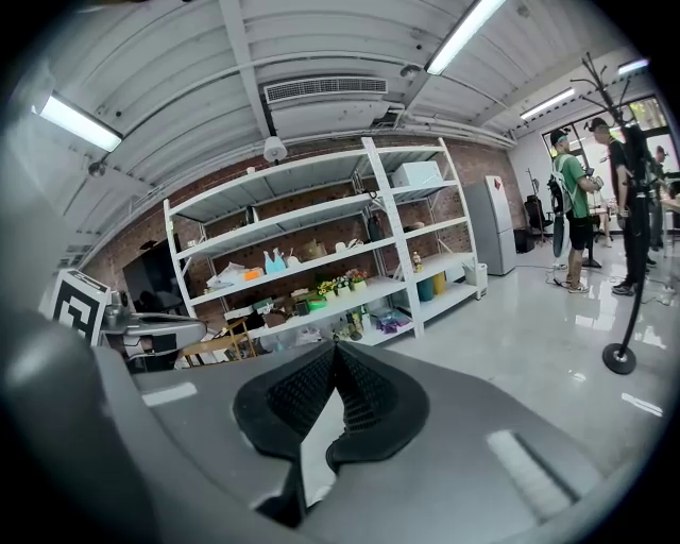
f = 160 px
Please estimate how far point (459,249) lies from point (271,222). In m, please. About 2.586m apart.
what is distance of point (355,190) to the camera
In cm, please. Approximately 174.9cm.
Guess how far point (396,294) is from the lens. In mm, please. 1867mm.
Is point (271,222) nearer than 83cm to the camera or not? no
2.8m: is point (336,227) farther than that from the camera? no
